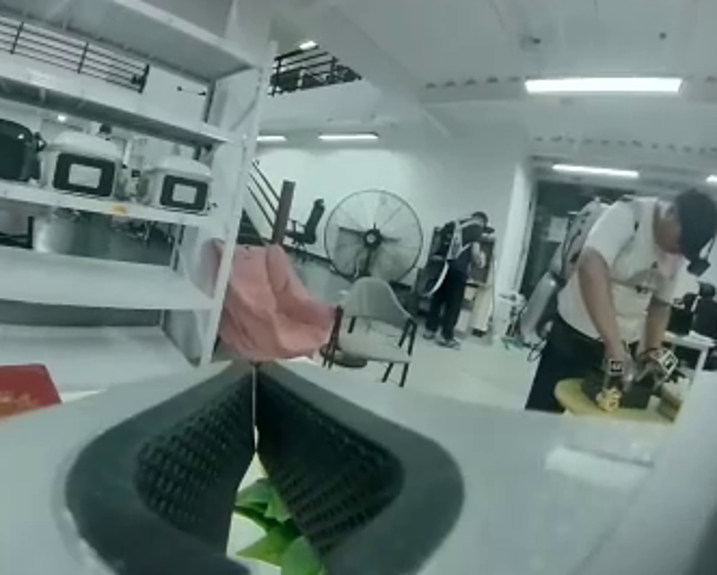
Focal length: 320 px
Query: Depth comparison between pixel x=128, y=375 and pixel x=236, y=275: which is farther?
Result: pixel x=236, y=275
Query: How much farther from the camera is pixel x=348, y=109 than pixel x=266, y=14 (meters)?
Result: about 2.82 m
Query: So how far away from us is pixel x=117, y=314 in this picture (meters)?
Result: about 1.74 m
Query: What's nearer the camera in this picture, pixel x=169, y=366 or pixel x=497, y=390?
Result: pixel x=169, y=366
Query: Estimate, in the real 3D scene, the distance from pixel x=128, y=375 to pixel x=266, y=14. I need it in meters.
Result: about 2.54 m
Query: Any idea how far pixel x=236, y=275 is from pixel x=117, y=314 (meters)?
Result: about 0.83 m
